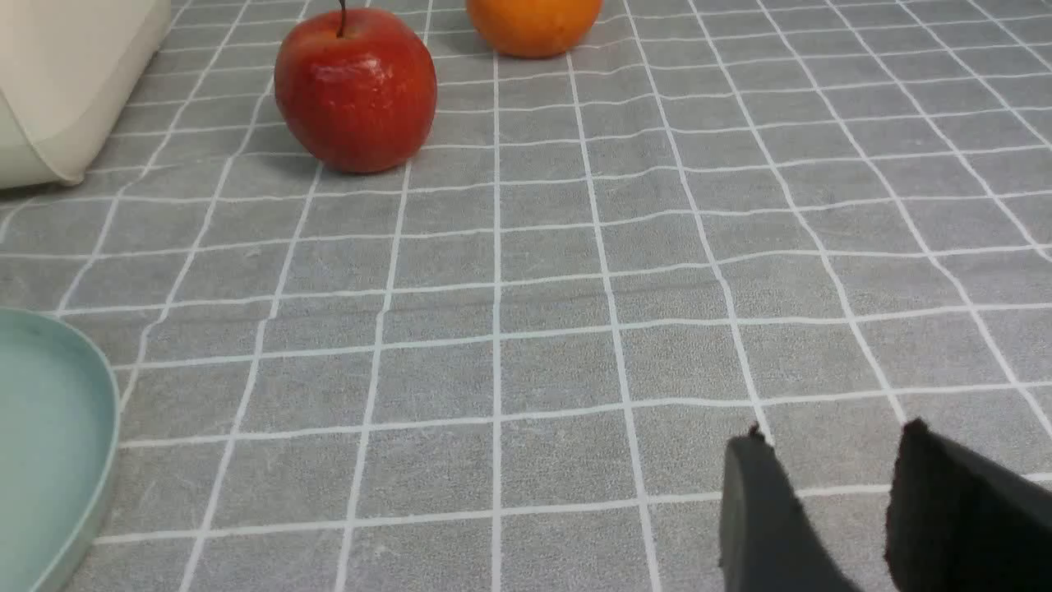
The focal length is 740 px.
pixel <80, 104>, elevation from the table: 1.8 inches.
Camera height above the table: 8.5 inches.
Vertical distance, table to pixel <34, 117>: 2.1 inches.
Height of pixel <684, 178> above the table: 0.0 inches.
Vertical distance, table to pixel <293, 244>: 0.0 inches.
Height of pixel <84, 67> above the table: 2.2 inches.
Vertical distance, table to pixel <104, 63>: 1.8 inches.
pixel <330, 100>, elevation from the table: 2.0 inches.
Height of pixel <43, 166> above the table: 1.1 inches.
